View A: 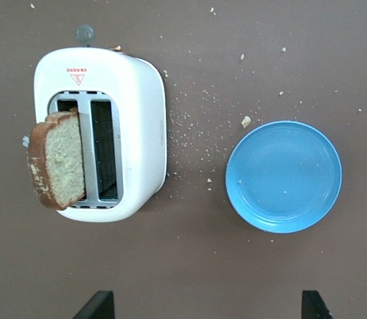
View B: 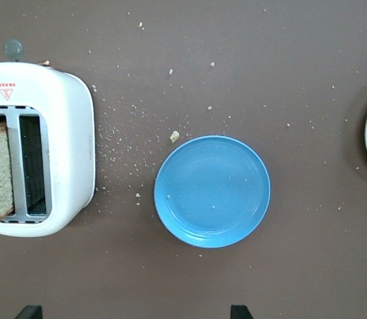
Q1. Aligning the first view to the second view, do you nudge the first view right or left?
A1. left

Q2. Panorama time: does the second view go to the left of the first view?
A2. no

